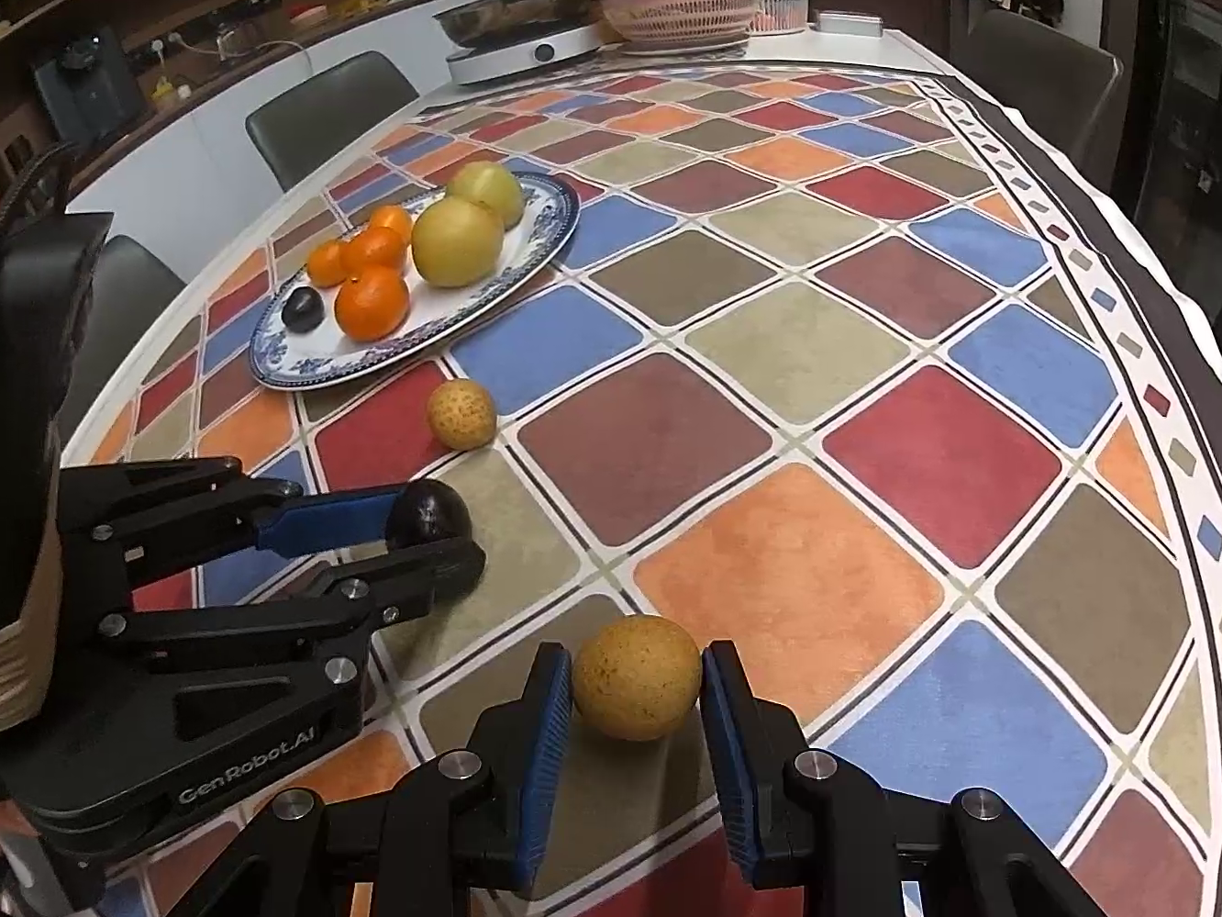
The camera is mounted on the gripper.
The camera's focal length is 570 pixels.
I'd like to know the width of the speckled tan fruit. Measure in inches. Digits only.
1.0
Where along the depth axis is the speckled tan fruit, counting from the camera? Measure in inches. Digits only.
4.0
